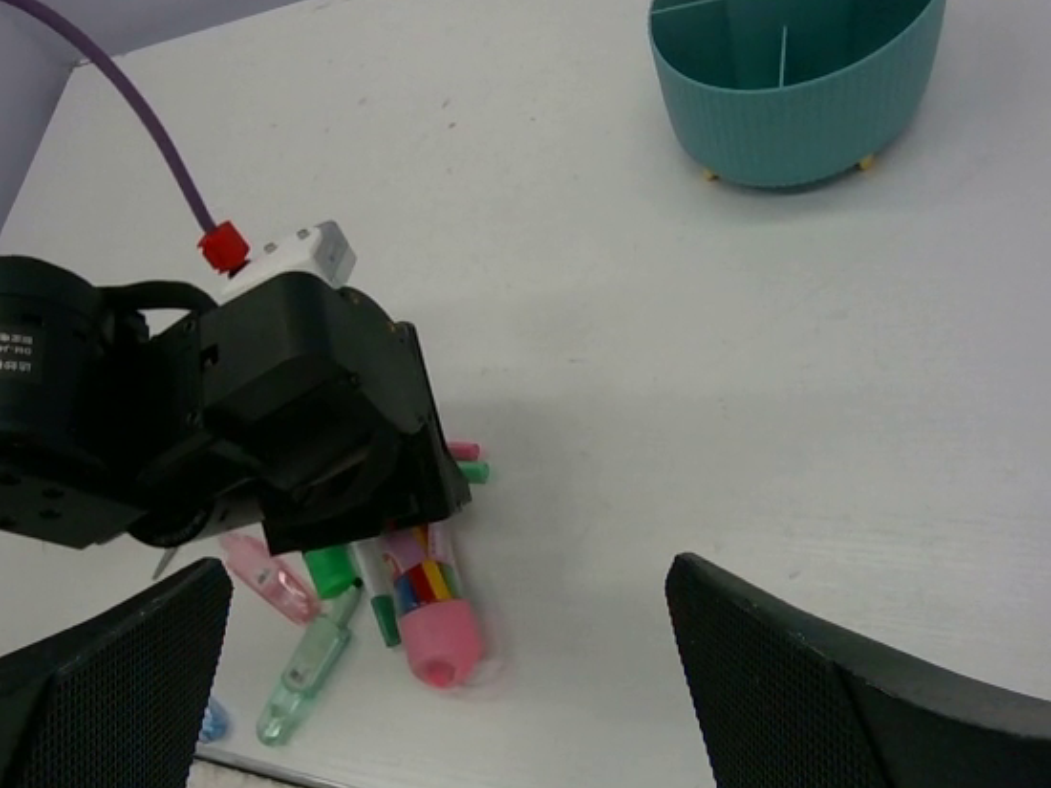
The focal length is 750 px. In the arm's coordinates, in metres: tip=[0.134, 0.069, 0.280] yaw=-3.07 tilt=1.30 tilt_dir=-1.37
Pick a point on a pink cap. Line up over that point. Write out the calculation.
Pink cap: at (442, 635)
Spot straight below the gripper: (685, 683)
Offset right in the picture: about -0.117 m
Offset up in the picture: about 0.026 m
Picture right, in the arm's axes = (cos(yaw), sin(yaw)) = (cos(-3.07), sin(-3.07)) = (-0.997, -0.072)
Picture up, in the arm's axes = (-sin(yaw), cos(yaw)) = (0.072, -0.997)
Move = offset right * picture right + offset up * picture up = -0.117 * (-0.997, -0.072) + 0.026 * (0.072, -0.997) = (0.119, -0.017) m
Goal = tip + move = (0.134, 0.069) + (0.119, -0.017) = (0.253, 0.052) m
Distance to move = sqrt(0.119^2 + (-0.017)^2) = 0.120 m
Lined up already (within 0.02 m)? 0.120 >= 0.02, so no
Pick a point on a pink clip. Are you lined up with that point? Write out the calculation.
Pink clip: at (251, 561)
Spot straight below the gripper: (685, 683)
Offset right in the picture: about -0.276 m
Offset up in the picture: about 0.091 m
Picture right, in the arm's axes = (cos(yaw), sin(yaw)) = (cos(-3.07), sin(-3.07)) = (-0.997, -0.072)
Picture up, in the arm's axes = (-sin(yaw), cos(yaw)) = (0.072, -0.997)
Move = offset right * picture right + offset up * picture up = -0.276 * (-0.997, -0.072) + 0.091 * (0.072, -0.997) = (0.282, -0.071) m
Goal = tip + move = (0.134, 0.069) + (0.282, -0.071) = (0.416, -0.002) m
Distance to move = sqrt(0.282^2 + (-0.071)^2) = 0.291 m
Lined up (within 0.02 m)? 0.291 >= 0.02, so no
